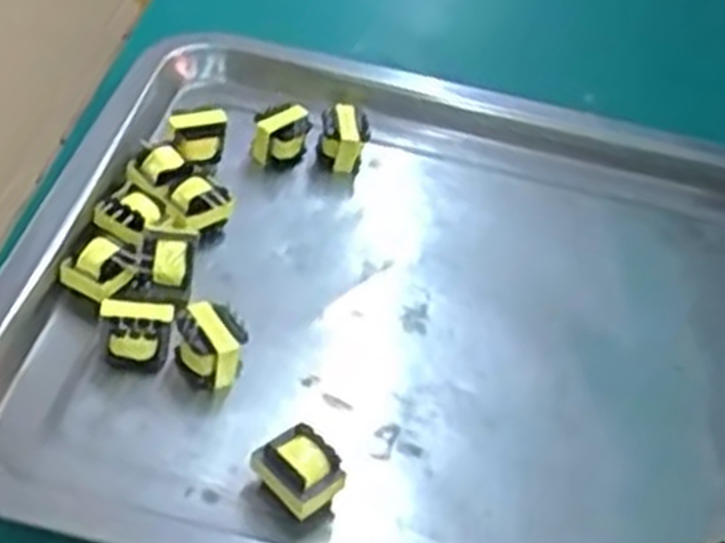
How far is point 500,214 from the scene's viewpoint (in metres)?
0.462

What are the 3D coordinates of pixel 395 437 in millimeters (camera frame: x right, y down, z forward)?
(11, 56, 359)

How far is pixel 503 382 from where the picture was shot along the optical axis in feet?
1.272

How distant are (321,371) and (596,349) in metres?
0.108

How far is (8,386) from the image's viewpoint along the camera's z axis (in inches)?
13.44

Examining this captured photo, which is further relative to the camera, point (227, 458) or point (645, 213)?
point (645, 213)

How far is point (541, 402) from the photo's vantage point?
384mm

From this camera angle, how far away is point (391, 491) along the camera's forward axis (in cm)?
34.3

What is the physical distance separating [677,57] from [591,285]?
648mm

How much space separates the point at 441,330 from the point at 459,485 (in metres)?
0.069

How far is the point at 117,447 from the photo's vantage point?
334mm

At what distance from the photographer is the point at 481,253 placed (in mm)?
443

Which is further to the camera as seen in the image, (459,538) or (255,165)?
(255,165)

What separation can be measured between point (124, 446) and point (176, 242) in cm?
7.9

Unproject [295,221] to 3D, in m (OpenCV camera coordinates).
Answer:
(-0.028, -0.020, 0.434)

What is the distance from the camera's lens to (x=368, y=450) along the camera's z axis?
355 mm

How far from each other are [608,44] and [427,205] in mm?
580

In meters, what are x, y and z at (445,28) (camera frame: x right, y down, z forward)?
(0.078, -0.232, 1.020)

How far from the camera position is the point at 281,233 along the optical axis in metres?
0.427

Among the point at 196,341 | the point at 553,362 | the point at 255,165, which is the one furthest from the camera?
the point at 255,165

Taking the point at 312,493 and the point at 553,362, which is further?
the point at 553,362

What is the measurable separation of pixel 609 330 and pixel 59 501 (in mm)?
220

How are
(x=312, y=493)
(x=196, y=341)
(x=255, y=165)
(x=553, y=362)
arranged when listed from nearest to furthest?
(x=312, y=493)
(x=196, y=341)
(x=553, y=362)
(x=255, y=165)
